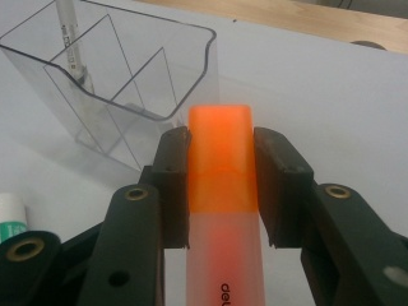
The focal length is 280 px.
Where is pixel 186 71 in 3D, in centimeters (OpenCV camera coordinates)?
(-1.2, -5.7, 19.6)

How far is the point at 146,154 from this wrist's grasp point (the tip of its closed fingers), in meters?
0.091

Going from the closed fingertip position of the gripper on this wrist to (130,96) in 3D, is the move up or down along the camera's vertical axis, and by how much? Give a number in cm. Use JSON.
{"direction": "up", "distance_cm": 4.4}

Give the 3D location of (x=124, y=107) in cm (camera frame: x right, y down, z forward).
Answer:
(-4.3, -2.4, 14.8)

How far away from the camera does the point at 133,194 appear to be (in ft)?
0.243

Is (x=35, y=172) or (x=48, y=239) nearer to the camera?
(x=48, y=239)

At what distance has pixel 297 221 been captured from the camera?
80 mm

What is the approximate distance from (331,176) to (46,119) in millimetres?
265

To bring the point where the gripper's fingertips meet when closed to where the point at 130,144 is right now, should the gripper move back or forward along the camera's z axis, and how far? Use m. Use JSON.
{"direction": "forward", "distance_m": 0.075}

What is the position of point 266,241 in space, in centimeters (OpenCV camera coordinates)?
(4.2, 6.0, 18.8)

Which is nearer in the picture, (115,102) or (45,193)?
(115,102)

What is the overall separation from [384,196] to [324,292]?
169 millimetres

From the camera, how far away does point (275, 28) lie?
32.2 cm

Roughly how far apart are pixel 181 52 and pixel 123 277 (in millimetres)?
160

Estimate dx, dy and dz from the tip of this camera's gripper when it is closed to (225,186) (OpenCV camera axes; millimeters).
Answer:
(-1, 3, -21)

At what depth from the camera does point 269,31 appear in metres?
0.320

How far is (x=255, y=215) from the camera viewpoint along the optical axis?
8.9cm

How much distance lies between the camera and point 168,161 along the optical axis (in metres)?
0.083

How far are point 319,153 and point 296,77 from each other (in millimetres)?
92

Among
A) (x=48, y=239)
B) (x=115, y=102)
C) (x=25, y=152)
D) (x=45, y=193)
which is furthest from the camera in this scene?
(x=25, y=152)

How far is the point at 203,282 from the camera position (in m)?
0.081

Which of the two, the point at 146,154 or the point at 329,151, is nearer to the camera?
the point at 146,154

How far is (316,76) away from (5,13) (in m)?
0.439

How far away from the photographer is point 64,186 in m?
0.225

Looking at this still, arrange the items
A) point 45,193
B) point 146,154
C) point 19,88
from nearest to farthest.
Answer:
point 146,154 < point 45,193 < point 19,88

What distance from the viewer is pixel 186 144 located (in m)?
0.097

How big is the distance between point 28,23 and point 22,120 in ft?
0.403
